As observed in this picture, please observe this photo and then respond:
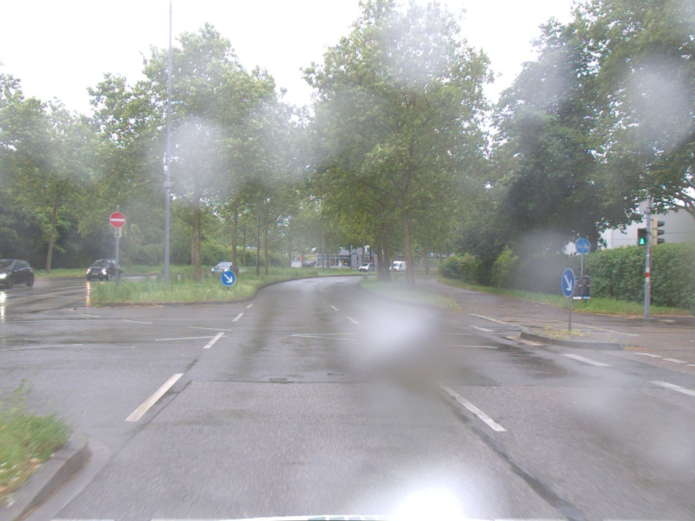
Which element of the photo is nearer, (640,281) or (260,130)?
(640,281)

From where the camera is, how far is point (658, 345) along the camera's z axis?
1451 centimetres

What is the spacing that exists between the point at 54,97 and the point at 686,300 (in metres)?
44.5

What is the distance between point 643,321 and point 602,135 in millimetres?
16160

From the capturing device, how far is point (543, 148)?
36.7 meters

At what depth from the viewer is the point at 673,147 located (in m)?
27.2

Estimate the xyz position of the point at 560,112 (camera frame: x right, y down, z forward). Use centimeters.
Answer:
(1243, -824, 4126)

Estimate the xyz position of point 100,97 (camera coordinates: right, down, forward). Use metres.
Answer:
(-13.24, -8.34, 37.16)

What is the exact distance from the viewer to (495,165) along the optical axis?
34.2 meters

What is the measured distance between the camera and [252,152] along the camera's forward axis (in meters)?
38.6

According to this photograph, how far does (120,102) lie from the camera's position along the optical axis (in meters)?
35.4

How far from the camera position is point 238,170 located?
38.9 m

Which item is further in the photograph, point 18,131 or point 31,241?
point 31,241

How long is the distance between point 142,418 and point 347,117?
27.6 metres

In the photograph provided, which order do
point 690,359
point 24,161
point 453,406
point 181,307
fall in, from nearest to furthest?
point 453,406
point 690,359
point 181,307
point 24,161

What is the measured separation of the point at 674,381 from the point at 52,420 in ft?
26.8

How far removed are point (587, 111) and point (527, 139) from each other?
10461 mm

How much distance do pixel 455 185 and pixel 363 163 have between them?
5725 mm

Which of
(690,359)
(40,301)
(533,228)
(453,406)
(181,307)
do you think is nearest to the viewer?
(453,406)

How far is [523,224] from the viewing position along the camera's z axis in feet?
135

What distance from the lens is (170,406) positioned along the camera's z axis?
7173 millimetres

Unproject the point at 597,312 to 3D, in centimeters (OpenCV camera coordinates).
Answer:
(888, 176, 2528)

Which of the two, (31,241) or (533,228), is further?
(31,241)
